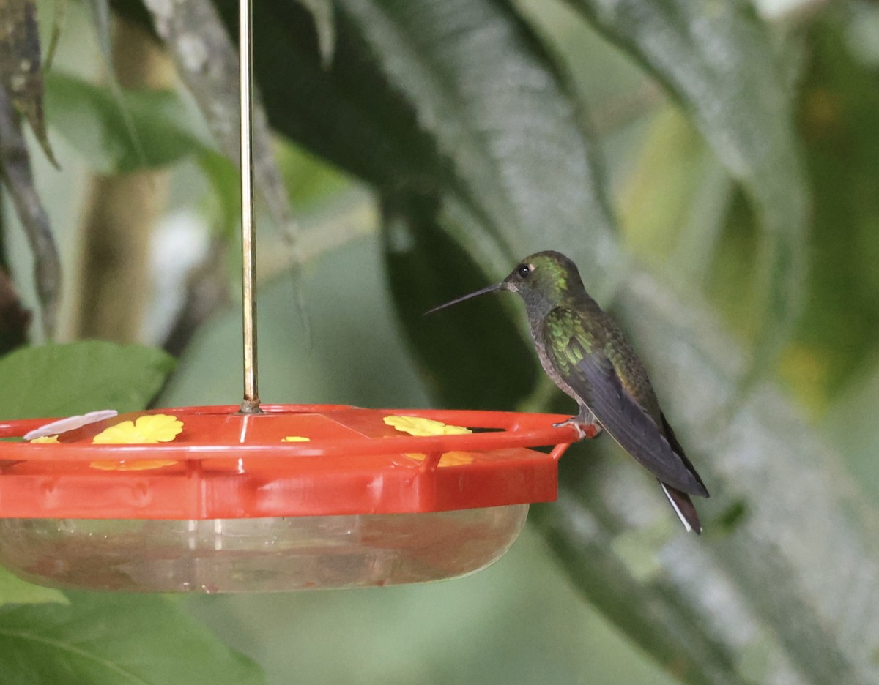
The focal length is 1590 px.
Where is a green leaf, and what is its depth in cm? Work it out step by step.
Location: (113, 127)
Opposite edges: (45, 102), (207, 148)
Apparent size = √((207 - 45)² + (148 - 102)²) = 168 px
Physical size ≈ 6.9 cm
Distance from the camera = focal length × physical size / apparent size = 1590 × 6.9 / 168 = 65.3 cm
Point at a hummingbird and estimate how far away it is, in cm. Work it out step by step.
Location: (601, 372)
Opposite edges: (518, 263), (700, 530)
Apparent size = √((700 - 518)² + (530 - 263)²) = 323 px
Physical size ≈ 10.7 cm
Distance from the camera = focal length × physical size / apparent size = 1590 × 10.7 / 323 = 52.7 cm
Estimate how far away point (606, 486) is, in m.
0.723
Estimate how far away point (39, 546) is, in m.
0.439
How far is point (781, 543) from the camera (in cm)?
76.5
